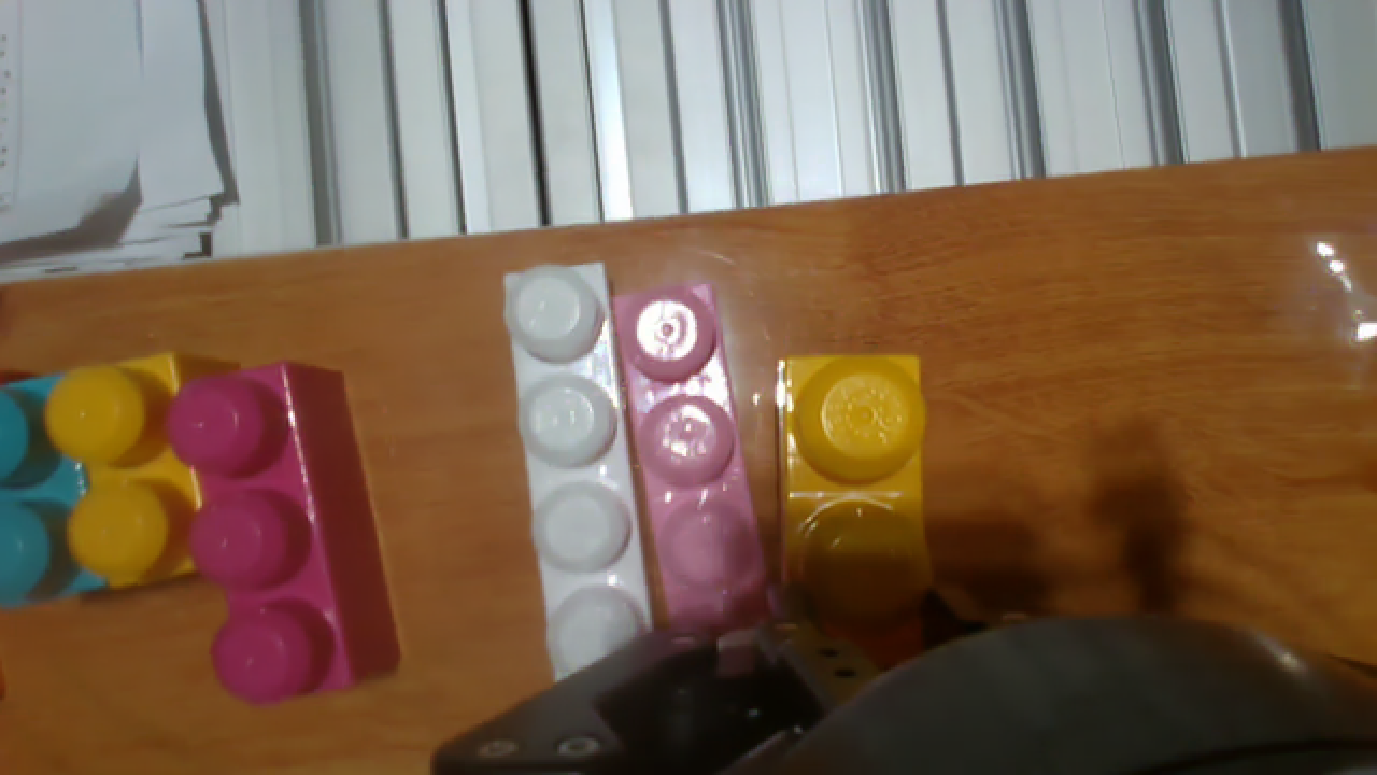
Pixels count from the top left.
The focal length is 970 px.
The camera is 31.0 centimeters above the table.
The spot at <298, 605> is 4.3 centimeters above the table.
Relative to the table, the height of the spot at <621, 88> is 0.0 centimeters.
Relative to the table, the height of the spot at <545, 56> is 0.0 centimeters.
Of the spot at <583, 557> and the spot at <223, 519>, the spot at <583, 557> is lower.
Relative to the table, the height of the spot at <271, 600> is 4.2 centimeters.
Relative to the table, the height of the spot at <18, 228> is 1.8 centimeters.
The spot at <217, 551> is 5.8 centimeters above the table.
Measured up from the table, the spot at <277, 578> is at 4.7 centimeters.
